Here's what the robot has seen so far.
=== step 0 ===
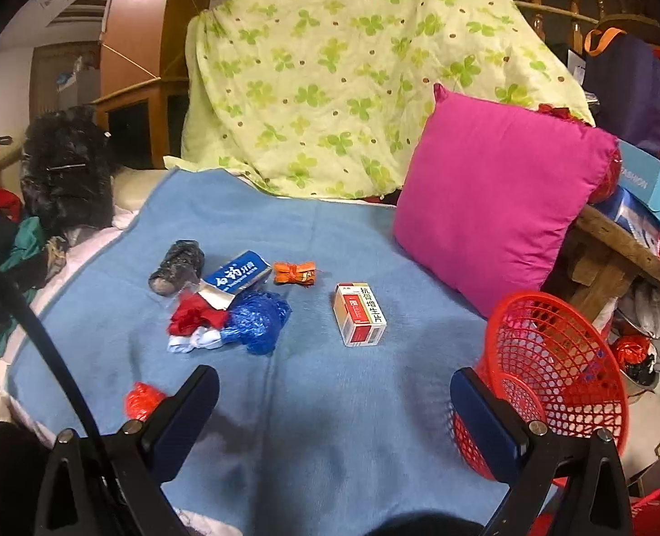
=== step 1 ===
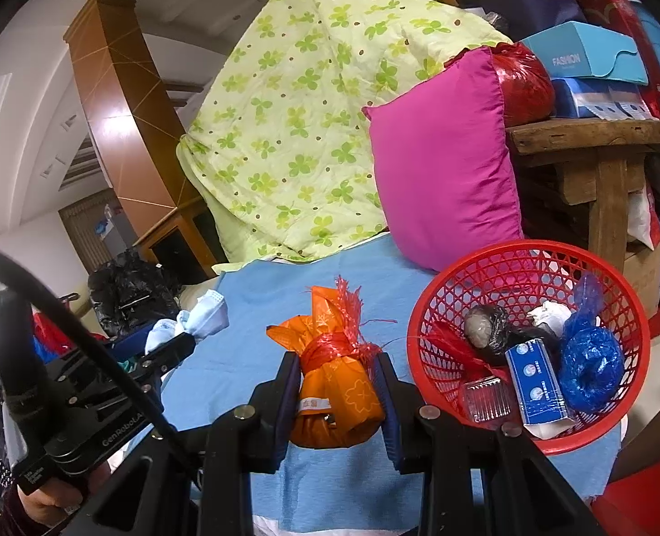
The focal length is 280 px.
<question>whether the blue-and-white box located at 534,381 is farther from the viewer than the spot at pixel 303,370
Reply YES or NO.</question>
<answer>YES</answer>
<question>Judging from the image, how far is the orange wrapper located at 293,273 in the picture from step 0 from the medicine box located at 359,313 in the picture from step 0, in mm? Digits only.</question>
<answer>151</answer>
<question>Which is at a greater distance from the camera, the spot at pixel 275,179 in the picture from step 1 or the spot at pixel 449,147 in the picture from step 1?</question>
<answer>spot at pixel 275,179 in the picture from step 1</answer>
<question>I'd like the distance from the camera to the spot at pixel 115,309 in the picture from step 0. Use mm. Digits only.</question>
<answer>398</answer>
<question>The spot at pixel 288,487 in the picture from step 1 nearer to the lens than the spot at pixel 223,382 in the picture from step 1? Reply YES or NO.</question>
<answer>YES</answer>
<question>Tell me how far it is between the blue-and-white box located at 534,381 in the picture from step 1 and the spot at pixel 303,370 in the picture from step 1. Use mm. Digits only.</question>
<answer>198</answer>
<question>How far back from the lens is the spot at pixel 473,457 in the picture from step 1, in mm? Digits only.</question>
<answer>60</answer>
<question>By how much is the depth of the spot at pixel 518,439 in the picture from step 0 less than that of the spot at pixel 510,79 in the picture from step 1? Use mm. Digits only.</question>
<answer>234</answer>
